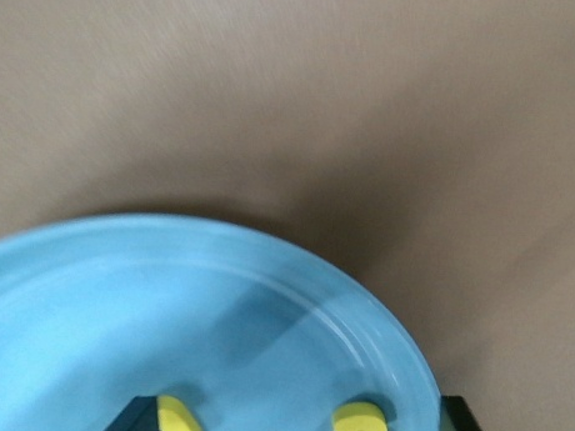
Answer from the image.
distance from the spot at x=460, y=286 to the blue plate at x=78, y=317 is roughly 5.3 in
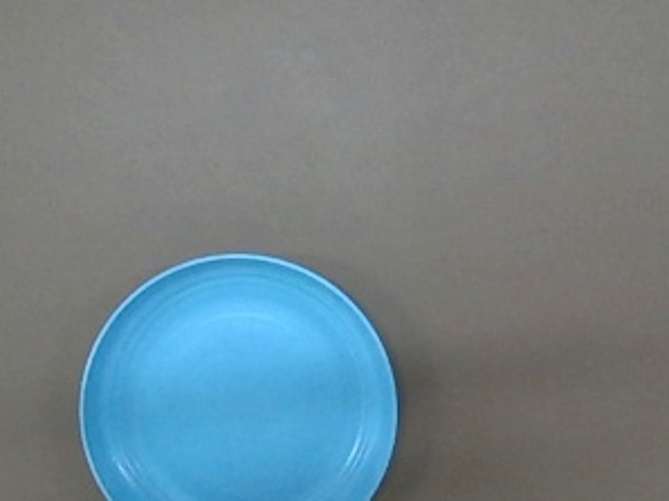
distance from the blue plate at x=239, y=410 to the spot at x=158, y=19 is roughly 10.1 in
